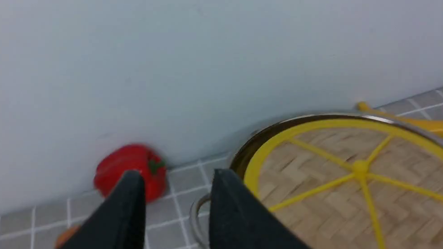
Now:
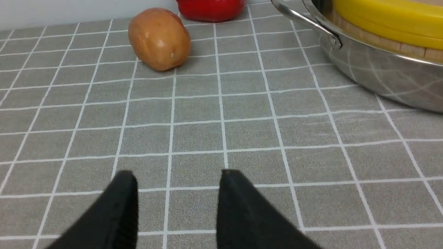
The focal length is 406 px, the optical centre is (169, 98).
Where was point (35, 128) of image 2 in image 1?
out of view
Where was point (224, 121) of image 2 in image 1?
out of view
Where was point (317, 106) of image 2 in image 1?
out of view
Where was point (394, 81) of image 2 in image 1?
out of view
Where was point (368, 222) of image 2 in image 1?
out of view
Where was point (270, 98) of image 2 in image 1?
out of view
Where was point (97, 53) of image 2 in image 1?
out of view
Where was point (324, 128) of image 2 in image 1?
out of view
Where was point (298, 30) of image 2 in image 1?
hidden
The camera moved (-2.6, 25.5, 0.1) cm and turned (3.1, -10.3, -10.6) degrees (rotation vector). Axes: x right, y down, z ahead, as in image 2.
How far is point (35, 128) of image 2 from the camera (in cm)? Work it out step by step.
Match in image 1: out of view, so can't triangulate
Depth by eye ≈ 39.3 cm
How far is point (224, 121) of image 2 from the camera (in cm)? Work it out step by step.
Match in image 1: out of view, so can't triangulate
Depth by eye ≈ 36.0 cm
